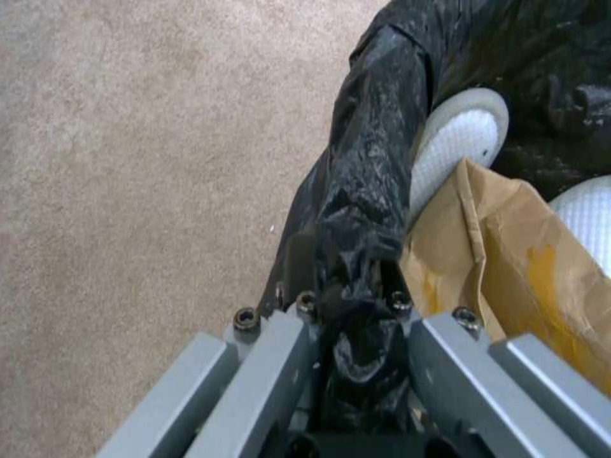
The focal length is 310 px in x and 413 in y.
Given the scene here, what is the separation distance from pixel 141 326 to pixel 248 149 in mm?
223

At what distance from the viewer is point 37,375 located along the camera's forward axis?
0.30 meters

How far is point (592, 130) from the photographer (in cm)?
16.7

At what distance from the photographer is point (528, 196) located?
174mm

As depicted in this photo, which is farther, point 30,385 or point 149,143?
point 149,143

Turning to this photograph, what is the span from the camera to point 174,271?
0.36m

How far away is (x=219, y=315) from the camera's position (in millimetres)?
359

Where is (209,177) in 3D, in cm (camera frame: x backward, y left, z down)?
(-41.7, 12.8, -5.0)

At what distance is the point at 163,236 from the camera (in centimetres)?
37.3

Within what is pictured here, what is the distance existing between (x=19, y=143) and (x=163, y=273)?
20.9cm

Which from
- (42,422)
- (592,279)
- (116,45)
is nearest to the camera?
(592,279)

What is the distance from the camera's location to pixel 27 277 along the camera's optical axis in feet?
1.05

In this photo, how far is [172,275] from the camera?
14.19 inches

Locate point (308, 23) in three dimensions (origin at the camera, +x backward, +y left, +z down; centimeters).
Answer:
(-58.9, -0.7, -28.9)

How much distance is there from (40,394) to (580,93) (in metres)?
0.45

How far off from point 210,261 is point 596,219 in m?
0.35

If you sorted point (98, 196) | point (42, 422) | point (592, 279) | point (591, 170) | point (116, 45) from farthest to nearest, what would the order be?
1. point (116, 45)
2. point (98, 196)
3. point (42, 422)
4. point (591, 170)
5. point (592, 279)

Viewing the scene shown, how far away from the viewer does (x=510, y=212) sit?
6.86 inches

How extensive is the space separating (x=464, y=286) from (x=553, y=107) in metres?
0.09

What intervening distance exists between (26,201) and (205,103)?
0.23 metres

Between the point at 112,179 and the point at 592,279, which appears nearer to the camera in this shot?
the point at 592,279

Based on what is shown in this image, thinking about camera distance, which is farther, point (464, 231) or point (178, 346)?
point (178, 346)

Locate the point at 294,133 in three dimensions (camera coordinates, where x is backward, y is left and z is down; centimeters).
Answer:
(-48.4, 1.6, -10.9)
